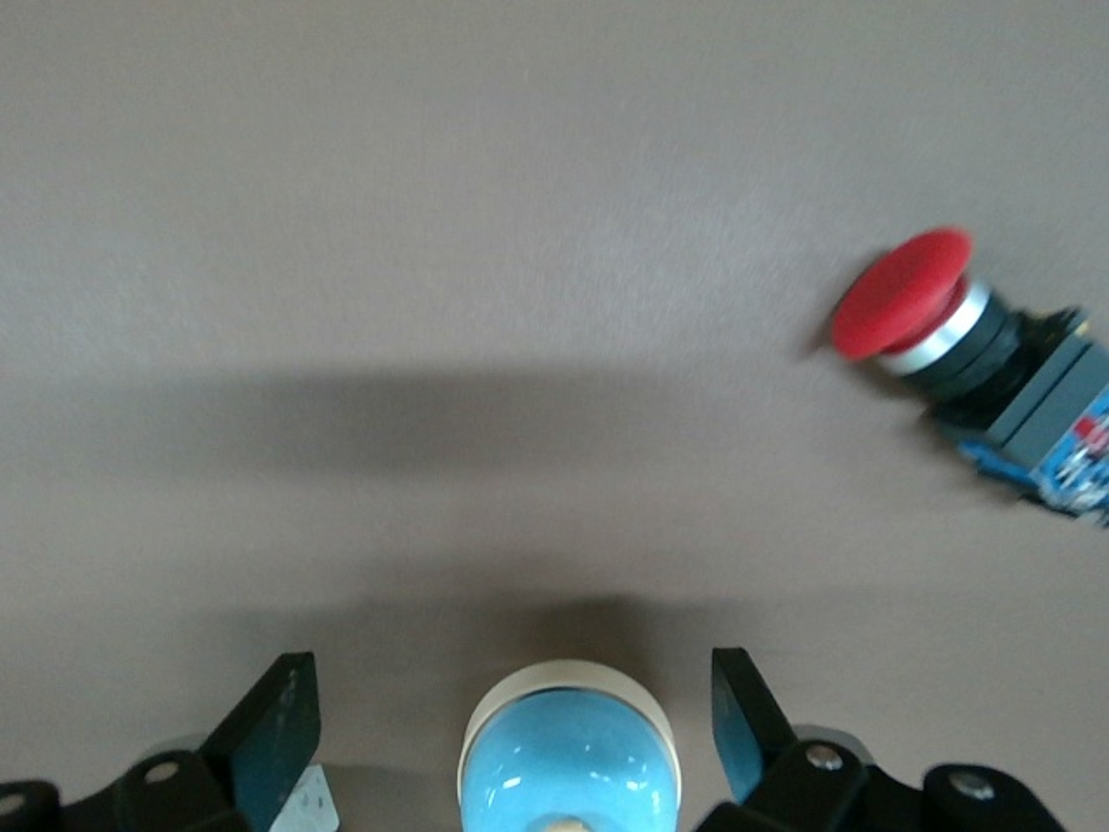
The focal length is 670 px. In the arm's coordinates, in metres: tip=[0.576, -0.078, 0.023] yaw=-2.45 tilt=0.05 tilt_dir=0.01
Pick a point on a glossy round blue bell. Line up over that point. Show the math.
Glossy round blue bell: pixel (567, 749)
Going straight down, the gripper lands at: (523, 615)
Error right in the picture ≈ 0.013 m
Error up in the picture ≈ -0.024 m
Picture right, in the arm's axes = (cos(yaw), sin(yaw)) = (cos(-2.45), sin(-2.45)) = (-0.770, -0.638)
Picture up, in the arm's axes = (-sin(yaw), cos(yaw)) = (0.638, -0.770)
Move = error right × picture right + error up × picture up = 0.013 × (-0.770, -0.638) + (-0.024) × (0.638, -0.770) = (-0.025, 0.010) m
Target = tip + move = (0.576, -0.078) + (-0.025, 0.010) = (0.551, -0.068) m
Distance to move = √((-0.025)² + 0.010²) = 0.027 m
Lined up before the move (within 0.02 m)? 0.027 ≥ 0.02, so no
